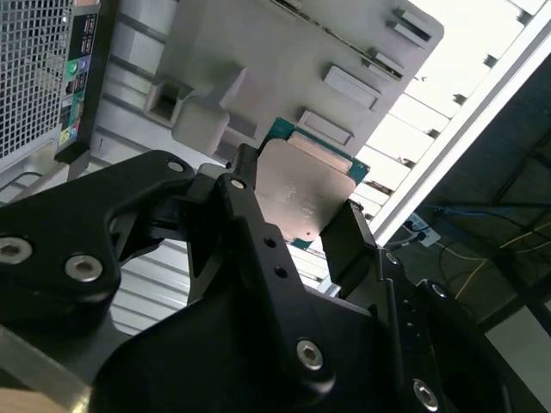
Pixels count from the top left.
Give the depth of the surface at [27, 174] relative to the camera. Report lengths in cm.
29.4 centimeters

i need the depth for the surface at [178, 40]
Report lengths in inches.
12.3 inches

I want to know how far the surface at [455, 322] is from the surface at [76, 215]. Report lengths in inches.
4.0 inches

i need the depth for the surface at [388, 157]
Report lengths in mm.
372 millimeters

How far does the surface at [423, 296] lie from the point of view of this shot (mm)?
107 millimeters

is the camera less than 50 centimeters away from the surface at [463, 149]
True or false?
true

